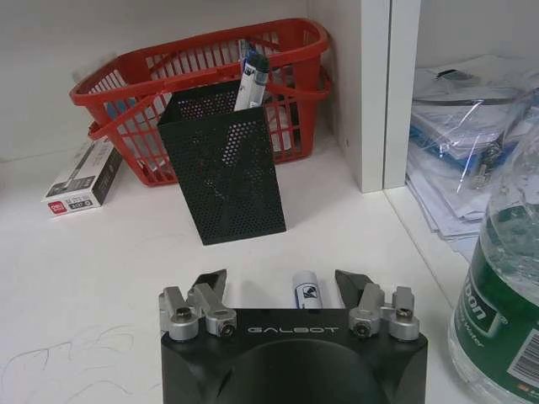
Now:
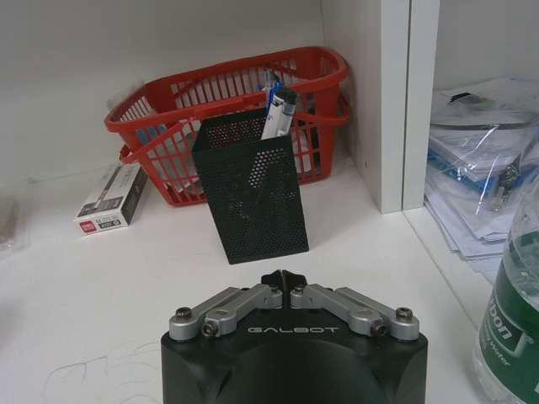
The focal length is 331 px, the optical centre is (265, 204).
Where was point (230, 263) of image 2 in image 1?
[204, 243]
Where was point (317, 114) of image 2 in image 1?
[296, 88]
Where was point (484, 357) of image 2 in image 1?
[458, 338]
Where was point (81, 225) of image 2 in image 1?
[50, 205]
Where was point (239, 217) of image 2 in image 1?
[212, 195]
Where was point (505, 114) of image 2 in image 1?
[491, 90]
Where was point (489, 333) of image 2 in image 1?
[464, 314]
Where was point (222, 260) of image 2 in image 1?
[196, 241]
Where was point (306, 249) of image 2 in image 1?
[284, 229]
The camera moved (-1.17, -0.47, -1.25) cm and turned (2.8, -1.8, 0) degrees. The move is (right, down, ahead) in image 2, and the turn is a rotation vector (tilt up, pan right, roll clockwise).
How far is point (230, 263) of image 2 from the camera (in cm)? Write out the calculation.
Same point in image 1: (204, 243)
Lens distortion: small
With the camera's turn undone = (204, 243) rotated by (-2.8, 1.8, 0) degrees = (214, 259)
Parallax in x = 214 - 230 = -16 px
Pixels from centre = 214 - 265 = -51 px
Depth = (focal length × move right - pixels from centre × move ahead) / parallax = (331 × (-1.17) - (-51) × (-1.25)) / (-16) = (-387.27 - 63.75) / (-16) = -451.02 / (-16) = 28.2 cm
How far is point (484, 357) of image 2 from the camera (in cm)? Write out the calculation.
Same point in image 1: (458, 338)
Lens distortion: small
With the camera's turn undone = (458, 338) rotated by (-2.8, 1.8, 0) degrees = (477, 360)
Parallax in x = 477 - 484 = -7 px, too small to triangulate
Depth ≈ 15.8 cm
